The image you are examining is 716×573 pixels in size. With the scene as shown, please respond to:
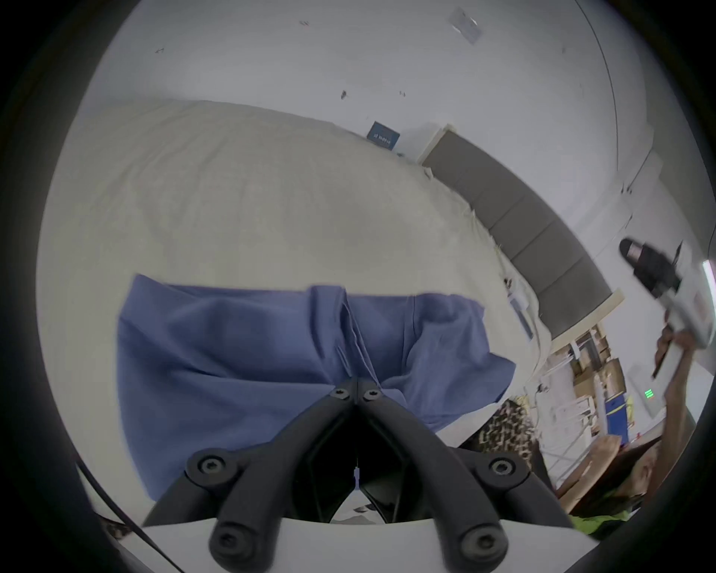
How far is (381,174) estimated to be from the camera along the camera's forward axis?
1.855ft

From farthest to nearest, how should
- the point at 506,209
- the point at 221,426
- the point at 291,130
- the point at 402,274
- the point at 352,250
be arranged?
the point at 506,209 > the point at 291,130 > the point at 402,274 > the point at 352,250 > the point at 221,426

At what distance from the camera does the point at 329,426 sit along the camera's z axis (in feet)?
0.221

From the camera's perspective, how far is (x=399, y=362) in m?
0.195

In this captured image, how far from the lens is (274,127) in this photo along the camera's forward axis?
0.464 m

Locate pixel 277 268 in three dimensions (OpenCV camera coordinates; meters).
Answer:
(-0.088, -0.020, 0.216)

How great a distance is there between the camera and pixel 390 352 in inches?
7.77

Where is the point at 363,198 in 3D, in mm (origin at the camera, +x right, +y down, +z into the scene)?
(9, -181, 408)

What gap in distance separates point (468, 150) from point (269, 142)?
928 mm

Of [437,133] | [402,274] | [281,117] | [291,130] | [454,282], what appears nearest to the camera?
[402,274]

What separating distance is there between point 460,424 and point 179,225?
0.420 meters

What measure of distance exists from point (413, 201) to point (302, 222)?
1.246 ft

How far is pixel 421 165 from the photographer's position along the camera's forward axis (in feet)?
3.548

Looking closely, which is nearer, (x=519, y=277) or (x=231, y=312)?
(x=231, y=312)

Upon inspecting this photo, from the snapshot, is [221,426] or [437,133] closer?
[221,426]

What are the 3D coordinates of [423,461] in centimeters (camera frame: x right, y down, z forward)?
(1.9, 5.2, 4.6)

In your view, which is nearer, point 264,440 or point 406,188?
point 264,440

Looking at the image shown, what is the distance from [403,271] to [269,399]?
263 mm

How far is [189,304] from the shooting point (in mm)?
136

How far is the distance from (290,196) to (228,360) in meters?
0.256

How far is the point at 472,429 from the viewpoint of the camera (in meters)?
0.231

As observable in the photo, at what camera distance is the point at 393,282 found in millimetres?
301

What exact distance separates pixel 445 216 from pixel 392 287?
43.7cm
